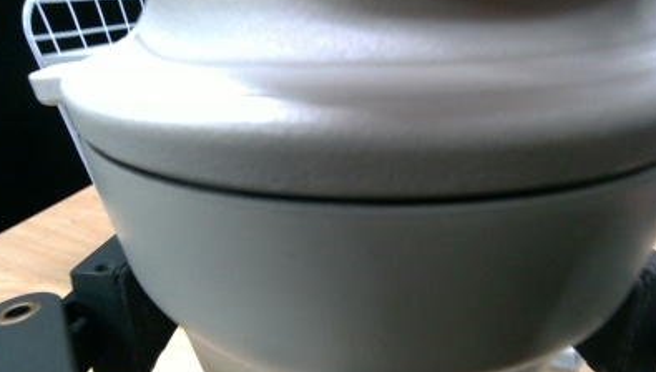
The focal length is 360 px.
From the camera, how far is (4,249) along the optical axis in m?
0.421

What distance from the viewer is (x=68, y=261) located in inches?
15.18

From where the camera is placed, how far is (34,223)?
469 mm

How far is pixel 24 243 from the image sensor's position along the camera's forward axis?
43.0 centimetres

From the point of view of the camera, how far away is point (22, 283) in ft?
1.196
